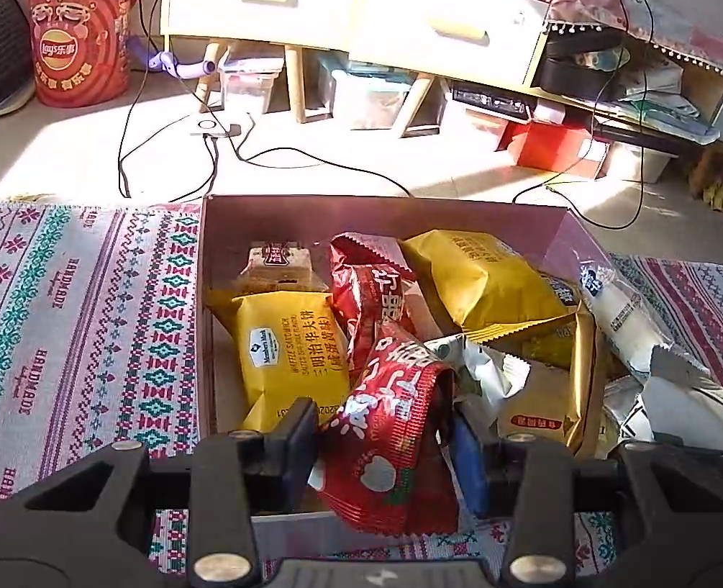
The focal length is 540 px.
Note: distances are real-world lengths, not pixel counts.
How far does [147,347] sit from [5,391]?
0.271 feet

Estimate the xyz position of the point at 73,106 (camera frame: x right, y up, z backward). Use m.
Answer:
(-0.667, 0.429, -1.056)

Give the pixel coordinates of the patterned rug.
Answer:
[3,301]

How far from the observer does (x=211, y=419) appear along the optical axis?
20.9 centimetres

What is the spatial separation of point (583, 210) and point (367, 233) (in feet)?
3.073

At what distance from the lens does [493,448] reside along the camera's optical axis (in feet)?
0.360

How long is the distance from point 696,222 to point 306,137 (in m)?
1.035

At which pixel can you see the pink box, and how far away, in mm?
[226, 243], 315 mm

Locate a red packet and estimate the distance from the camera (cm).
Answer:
(391, 445), 13.8 cm

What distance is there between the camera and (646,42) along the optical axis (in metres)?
0.978

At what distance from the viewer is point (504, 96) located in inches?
44.11

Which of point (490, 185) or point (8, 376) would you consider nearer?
point (8, 376)

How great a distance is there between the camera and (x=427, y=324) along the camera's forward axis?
262 mm

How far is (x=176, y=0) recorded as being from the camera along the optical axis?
0.908m

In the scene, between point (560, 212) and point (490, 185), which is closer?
point (560, 212)

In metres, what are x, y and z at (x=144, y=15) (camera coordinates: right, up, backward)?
(-0.539, 0.678, -1.111)

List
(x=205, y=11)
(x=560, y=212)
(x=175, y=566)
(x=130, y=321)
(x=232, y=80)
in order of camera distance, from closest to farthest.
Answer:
(x=175, y=566) < (x=130, y=321) < (x=560, y=212) < (x=205, y=11) < (x=232, y=80)

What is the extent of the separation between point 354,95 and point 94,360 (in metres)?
0.999

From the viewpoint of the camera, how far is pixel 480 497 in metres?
0.104

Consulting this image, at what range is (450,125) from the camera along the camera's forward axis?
46.90 inches
